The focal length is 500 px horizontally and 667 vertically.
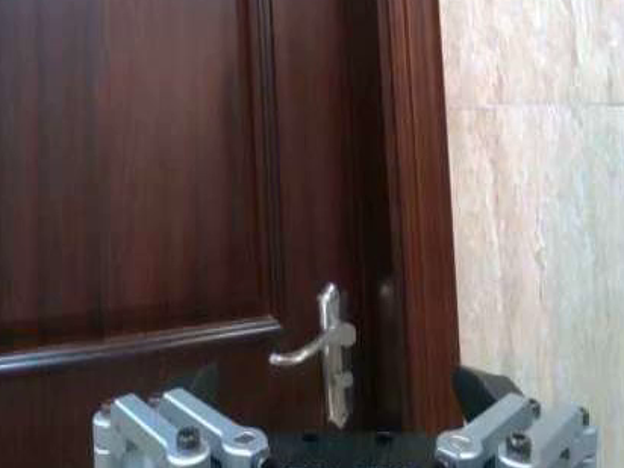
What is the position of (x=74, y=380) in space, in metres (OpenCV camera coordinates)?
(-0.280, 0.130, 0.590)

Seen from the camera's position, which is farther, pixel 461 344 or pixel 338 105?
pixel 338 105

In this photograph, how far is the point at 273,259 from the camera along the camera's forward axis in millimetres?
671

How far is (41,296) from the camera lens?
58.7cm

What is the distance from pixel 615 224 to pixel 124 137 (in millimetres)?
696

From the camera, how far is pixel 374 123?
65.4cm

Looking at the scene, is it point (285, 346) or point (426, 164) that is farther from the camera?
point (285, 346)

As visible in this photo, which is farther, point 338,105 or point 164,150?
point 338,105

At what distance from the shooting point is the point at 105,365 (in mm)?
599

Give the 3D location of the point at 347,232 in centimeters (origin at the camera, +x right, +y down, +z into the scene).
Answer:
(5.3, -0.3, 70.0)

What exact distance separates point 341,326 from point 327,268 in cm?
7.5

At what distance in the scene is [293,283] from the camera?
2.223 feet

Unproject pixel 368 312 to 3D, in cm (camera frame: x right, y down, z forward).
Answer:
(8.0, 8.0, 67.9)

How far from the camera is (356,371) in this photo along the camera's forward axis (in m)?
0.689

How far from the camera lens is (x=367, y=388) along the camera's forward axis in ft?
2.239

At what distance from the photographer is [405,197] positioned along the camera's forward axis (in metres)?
0.609

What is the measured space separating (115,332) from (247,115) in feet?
0.879

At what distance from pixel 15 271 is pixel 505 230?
61.7cm

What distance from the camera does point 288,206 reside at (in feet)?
2.225

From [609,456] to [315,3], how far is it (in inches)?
25.21

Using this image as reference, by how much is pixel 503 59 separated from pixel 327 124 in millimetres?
252
